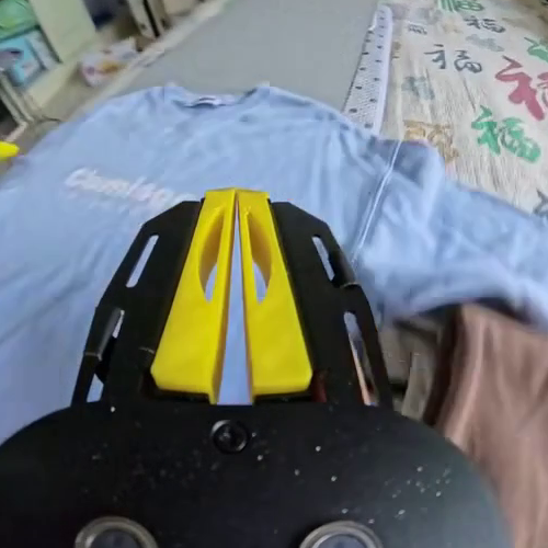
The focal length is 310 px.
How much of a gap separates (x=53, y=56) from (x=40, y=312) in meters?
3.620

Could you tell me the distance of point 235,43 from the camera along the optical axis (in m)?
0.843

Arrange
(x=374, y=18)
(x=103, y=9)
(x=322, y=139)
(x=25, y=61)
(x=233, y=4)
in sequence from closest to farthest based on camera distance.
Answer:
1. (x=322, y=139)
2. (x=374, y=18)
3. (x=233, y=4)
4. (x=25, y=61)
5. (x=103, y=9)

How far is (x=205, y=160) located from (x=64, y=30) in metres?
3.506

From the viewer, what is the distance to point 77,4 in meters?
2.043

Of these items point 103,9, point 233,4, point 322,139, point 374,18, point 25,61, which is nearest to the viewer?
point 322,139

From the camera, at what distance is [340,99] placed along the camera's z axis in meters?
0.633

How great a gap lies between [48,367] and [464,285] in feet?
1.896

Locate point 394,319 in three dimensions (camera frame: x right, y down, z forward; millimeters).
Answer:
(139, 56, 351)

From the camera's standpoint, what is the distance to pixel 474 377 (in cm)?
24.5

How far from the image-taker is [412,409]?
1.056 feet

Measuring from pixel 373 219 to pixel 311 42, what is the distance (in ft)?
2.347

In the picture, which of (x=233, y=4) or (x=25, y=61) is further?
(x=25, y=61)

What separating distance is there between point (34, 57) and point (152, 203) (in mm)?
3474

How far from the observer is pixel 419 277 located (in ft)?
1.153

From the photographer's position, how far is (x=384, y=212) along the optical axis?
46.9 cm

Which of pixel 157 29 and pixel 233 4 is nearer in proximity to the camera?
pixel 233 4

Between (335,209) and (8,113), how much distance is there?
332.9 centimetres

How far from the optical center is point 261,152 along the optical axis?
0.561m

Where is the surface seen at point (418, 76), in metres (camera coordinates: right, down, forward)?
(0.402, -0.491, 0.655)

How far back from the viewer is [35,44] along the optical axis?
6.464 feet

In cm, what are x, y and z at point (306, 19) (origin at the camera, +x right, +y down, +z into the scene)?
(15.4, -93.6, 89.1)
